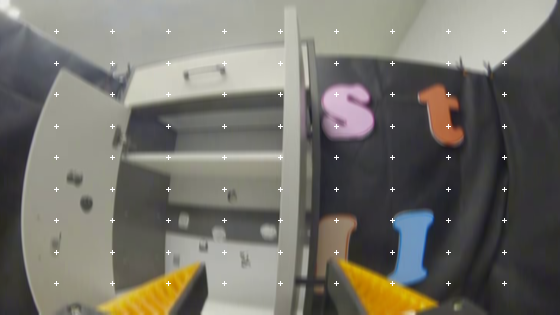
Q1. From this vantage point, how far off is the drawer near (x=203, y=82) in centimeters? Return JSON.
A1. {"answer_cm": 54.7}

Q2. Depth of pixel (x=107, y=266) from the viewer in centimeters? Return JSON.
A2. {"answer_cm": 45.3}

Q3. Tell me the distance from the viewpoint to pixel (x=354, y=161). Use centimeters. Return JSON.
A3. {"answer_cm": 78.1}

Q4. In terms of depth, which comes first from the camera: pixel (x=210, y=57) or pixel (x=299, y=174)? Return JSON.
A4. {"answer": "pixel (x=299, y=174)"}

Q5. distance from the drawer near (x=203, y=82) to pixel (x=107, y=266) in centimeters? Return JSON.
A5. {"answer_cm": 58.4}

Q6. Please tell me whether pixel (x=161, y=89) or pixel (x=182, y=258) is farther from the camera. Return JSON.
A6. {"answer": "pixel (x=182, y=258)"}

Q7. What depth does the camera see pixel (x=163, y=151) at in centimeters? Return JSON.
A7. {"answer_cm": 76.0}

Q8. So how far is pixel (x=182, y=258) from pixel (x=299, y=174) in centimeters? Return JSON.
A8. {"answer_cm": 76.0}

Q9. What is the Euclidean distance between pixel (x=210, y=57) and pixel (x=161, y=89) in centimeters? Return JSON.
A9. {"answer_cm": 15.8}

